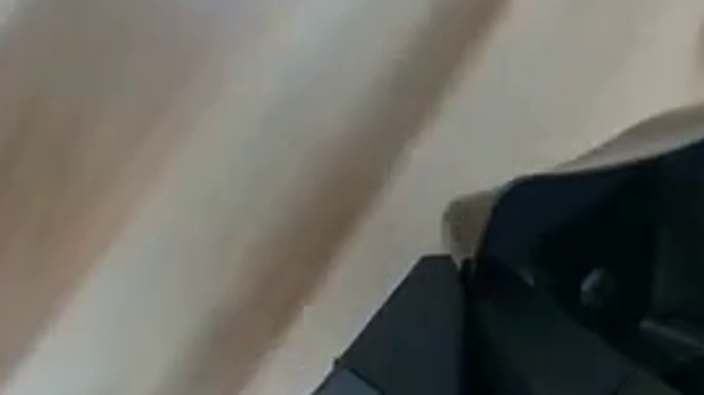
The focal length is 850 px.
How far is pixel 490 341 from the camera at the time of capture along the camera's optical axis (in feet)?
0.274

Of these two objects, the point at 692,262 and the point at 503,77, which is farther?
the point at 503,77

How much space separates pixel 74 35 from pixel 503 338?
4.74 inches

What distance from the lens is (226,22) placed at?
0.592 feet

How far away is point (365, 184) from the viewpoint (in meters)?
0.197

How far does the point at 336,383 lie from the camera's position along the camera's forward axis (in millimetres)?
71

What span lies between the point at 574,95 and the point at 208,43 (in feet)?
0.321

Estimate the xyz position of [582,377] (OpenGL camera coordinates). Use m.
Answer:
(0.020, -0.015, -0.073)

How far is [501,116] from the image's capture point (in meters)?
0.211

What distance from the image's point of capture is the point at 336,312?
0.648ft

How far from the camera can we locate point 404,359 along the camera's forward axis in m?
0.076

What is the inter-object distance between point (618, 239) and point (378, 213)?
9.2 cm

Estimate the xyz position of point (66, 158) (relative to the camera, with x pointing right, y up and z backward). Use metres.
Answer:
(-0.056, 0.008, -0.170)

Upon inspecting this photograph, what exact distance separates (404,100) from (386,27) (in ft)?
0.058

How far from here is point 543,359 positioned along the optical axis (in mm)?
76

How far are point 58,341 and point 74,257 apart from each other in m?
0.017

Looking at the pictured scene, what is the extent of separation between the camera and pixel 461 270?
3.97 inches

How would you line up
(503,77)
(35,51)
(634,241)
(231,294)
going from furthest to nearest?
(503,77) > (231,294) > (35,51) > (634,241)

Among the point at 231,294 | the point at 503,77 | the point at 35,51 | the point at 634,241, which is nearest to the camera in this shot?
the point at 634,241

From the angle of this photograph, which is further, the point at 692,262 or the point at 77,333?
the point at 77,333

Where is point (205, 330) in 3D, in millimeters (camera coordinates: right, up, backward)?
(-31, -28, -185)

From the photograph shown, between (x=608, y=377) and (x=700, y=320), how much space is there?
0.175ft
